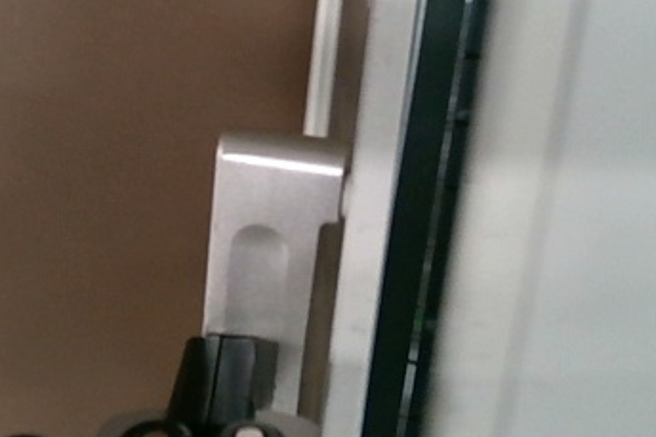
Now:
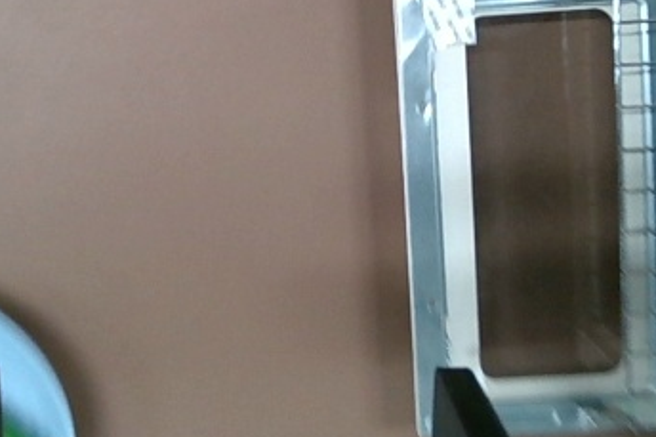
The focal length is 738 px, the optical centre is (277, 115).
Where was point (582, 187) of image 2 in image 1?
hidden
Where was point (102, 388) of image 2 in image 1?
out of view
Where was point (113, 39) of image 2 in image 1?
out of view
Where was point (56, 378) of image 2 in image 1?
out of view
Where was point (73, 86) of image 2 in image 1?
out of view
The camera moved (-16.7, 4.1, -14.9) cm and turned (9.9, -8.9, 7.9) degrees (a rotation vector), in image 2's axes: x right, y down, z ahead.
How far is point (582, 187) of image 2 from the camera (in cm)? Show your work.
Same point in image 1: hidden, so can't triangulate
Depth ≈ 48.3 cm
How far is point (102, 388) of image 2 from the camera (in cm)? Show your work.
Same point in image 1: out of view, so can't triangulate
Depth ≈ 48.6 cm
